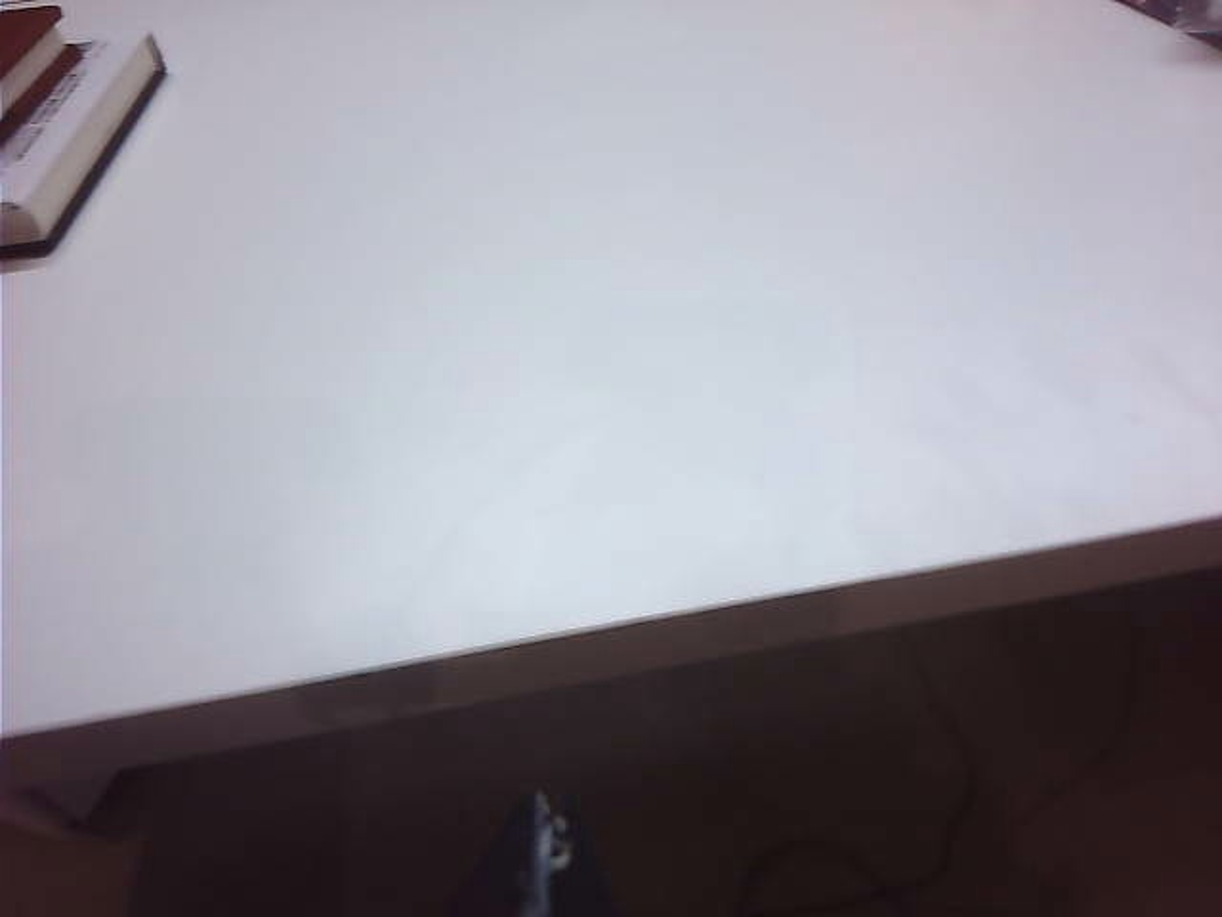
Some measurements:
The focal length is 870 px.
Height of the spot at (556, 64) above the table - 0.000 m
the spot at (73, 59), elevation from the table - 0.026 m
